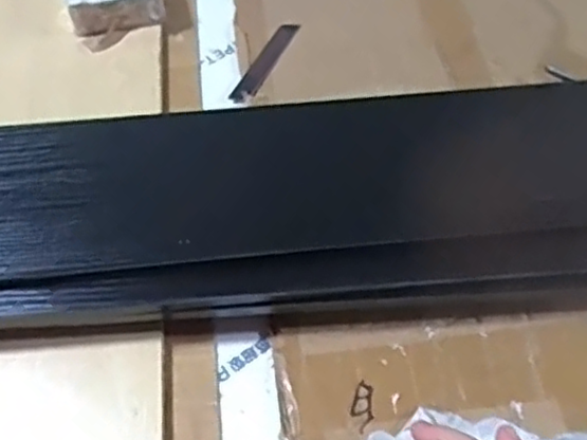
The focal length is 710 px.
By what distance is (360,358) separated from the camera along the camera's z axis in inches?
19.53

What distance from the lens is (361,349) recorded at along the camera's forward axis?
0.499 m

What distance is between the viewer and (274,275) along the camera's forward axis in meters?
0.468

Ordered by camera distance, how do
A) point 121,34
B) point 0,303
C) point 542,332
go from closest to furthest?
point 0,303 → point 542,332 → point 121,34

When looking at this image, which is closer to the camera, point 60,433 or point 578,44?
point 60,433

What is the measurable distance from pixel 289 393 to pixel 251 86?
272mm

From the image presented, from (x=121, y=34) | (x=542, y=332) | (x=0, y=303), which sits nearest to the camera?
(x=0, y=303)

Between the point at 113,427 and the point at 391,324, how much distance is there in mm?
203

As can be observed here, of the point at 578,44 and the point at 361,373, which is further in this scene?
the point at 578,44

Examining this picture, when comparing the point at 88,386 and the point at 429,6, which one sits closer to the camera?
the point at 88,386

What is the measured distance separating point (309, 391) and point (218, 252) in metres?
0.116

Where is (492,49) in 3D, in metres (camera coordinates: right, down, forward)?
(0.178, -0.153, 0.637)

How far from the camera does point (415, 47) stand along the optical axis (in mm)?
633

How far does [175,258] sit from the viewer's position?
0.453m

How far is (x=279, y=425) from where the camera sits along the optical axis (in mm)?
478

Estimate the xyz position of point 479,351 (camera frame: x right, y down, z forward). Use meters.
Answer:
(0.131, 0.093, 0.501)

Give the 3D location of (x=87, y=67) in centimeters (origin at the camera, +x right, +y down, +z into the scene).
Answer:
(-17.6, -13.0, 60.0)

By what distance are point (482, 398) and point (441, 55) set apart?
306mm

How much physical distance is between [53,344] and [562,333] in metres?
0.358

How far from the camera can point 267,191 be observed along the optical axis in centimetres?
46.7

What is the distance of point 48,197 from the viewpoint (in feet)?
1.537

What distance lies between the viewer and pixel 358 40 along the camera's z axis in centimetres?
63.2

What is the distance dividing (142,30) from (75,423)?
34.2cm
